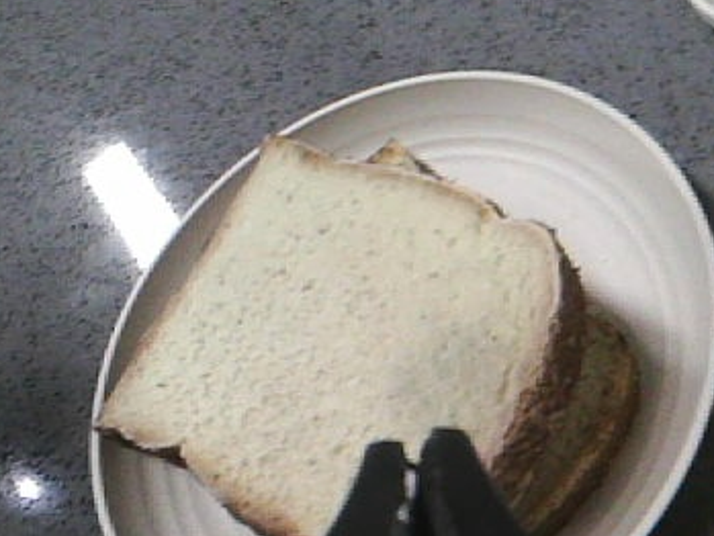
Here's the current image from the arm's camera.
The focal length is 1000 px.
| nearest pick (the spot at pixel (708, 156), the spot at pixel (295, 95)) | The spot at pixel (708, 156) |
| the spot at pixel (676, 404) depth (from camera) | 26.5 centimeters |
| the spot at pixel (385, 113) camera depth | 35.7 centimeters |
